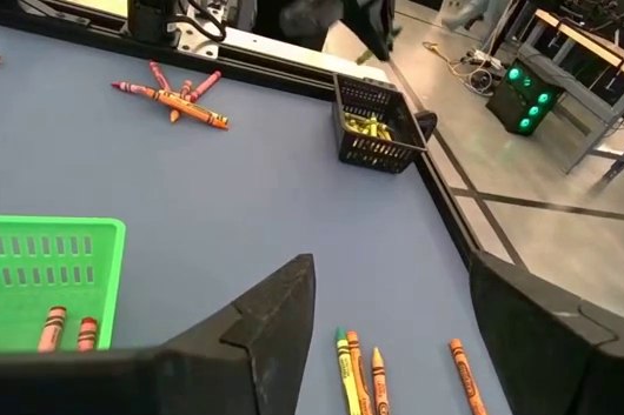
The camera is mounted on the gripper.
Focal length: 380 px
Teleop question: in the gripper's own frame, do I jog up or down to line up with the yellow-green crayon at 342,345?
Down
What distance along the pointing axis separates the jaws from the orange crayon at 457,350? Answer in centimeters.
16.3 centimeters
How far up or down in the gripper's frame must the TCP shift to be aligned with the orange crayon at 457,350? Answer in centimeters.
16.9 centimeters down
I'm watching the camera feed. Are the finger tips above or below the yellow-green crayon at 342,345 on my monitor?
Above
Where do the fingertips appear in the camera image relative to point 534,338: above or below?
Above
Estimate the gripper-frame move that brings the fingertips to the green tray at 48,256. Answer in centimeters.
20.0 centimeters left / 5.4 centimeters down / 11.2 centimeters forward
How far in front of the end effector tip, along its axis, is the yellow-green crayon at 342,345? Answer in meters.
0.138 meters
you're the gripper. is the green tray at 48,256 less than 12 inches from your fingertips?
Yes
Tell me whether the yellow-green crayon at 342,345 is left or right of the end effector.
Left
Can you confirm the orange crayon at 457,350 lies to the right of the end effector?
Yes
